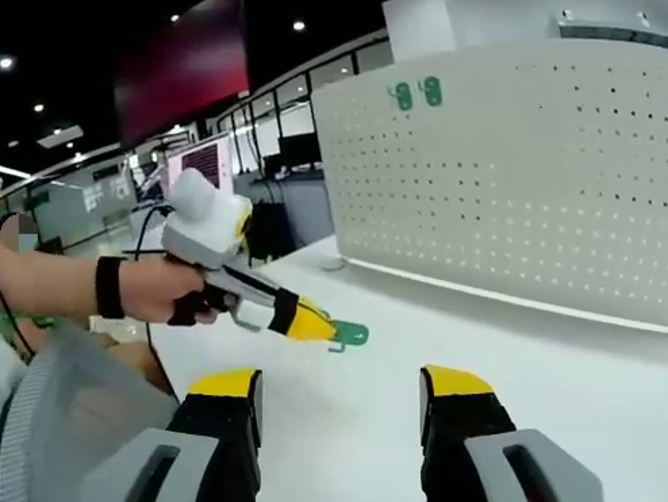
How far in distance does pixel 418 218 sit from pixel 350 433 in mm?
340

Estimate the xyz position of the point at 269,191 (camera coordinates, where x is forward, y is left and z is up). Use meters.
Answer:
(2.817, 0.655, 0.601)

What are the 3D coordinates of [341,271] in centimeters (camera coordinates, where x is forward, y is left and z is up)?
(59.4, -1.5, -4.2)

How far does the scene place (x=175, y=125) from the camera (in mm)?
689

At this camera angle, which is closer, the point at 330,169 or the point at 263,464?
the point at 263,464

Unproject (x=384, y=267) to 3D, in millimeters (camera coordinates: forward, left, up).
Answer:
(554, -99, -32)

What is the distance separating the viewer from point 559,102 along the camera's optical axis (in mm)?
226

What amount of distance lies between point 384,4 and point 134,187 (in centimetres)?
562.0

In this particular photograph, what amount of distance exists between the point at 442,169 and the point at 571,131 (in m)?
0.20

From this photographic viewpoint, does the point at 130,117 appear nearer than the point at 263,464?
No

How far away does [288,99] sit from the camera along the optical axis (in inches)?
185.00

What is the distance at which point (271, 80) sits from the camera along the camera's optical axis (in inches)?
177.58

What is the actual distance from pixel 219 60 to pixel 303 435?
788mm

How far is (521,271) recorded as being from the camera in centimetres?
35.0

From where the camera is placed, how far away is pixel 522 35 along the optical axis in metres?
1.57

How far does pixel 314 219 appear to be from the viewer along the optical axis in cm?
249.1

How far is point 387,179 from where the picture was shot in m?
0.47

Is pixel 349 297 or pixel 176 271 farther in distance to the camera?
pixel 349 297

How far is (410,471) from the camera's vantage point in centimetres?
18.6

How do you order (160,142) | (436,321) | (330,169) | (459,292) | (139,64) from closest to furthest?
(436,321) < (459,292) < (330,169) < (139,64) < (160,142)

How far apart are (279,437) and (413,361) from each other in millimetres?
177

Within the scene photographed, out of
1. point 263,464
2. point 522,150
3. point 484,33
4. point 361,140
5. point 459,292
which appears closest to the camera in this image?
point 263,464

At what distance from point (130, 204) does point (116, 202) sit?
1.128 feet
